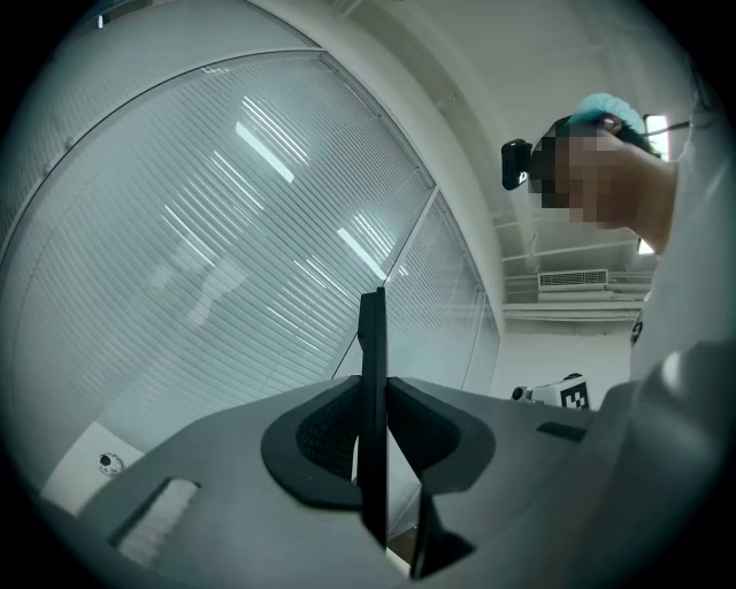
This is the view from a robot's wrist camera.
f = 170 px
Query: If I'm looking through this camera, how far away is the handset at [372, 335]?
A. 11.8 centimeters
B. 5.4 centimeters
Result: A.
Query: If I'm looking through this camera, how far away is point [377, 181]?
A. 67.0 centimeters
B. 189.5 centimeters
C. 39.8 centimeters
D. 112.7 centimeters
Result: A.
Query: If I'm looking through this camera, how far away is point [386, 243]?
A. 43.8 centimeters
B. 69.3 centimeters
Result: B.
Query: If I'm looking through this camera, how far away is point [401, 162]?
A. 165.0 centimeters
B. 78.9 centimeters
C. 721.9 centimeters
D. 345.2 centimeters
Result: B.
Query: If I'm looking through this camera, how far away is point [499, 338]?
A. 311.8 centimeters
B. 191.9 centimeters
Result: B.
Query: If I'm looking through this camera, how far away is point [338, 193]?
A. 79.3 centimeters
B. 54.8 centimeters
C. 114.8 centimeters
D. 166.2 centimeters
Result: B.
